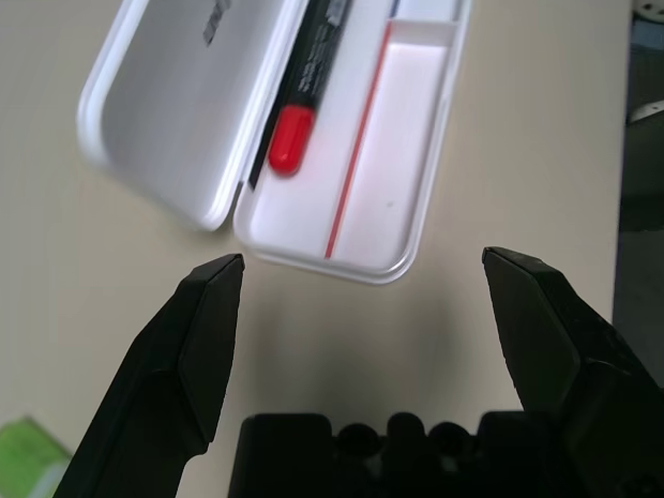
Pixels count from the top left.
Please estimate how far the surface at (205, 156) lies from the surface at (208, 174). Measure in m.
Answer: 0.008 m
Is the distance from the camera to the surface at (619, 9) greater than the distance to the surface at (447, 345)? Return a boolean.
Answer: true
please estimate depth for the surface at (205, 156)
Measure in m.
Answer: 0.184 m
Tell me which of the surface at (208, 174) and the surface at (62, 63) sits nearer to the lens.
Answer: the surface at (208, 174)
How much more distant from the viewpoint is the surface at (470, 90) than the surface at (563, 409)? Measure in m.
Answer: 0.137 m
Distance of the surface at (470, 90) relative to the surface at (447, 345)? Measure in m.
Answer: 0.130 m
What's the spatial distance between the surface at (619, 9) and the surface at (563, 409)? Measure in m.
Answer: 0.232 m
